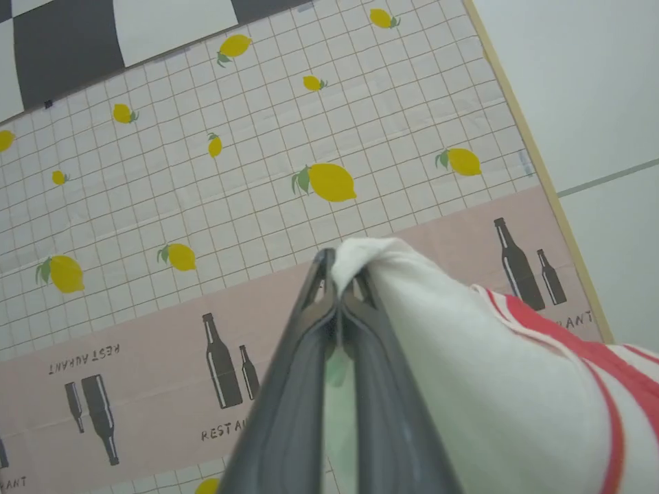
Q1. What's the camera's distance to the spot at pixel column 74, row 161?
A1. Around 64.9 cm

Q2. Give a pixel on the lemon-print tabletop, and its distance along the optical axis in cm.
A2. column 243, row 179, 66.1 cm

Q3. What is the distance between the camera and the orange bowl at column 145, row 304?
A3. No orange bowl visible

